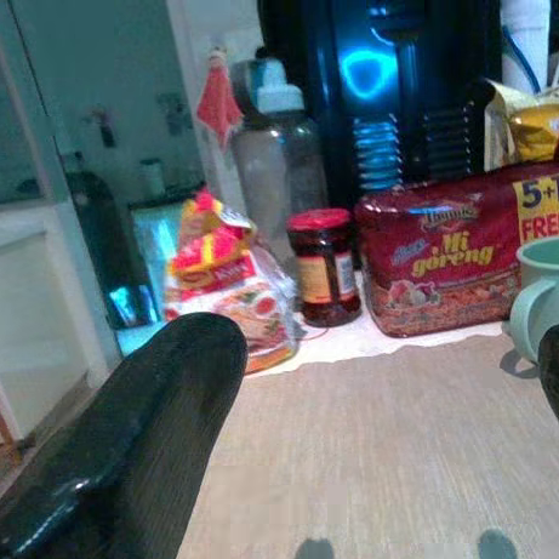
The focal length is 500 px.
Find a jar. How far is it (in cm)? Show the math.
Pixel: (318, 233)
Opposite edges: (317, 210), (331, 325)
Apparent size = sqrt((331 - 317)**2 + (325 - 210)**2) = 116 px
Actual size ~ 11.3 cm
Depth = focal length * actual size / apparent size = 500 * 11.3 / 116 = 48.7 cm
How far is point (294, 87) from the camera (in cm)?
51.0
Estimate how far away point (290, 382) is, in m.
0.396
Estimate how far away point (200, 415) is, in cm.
8.0
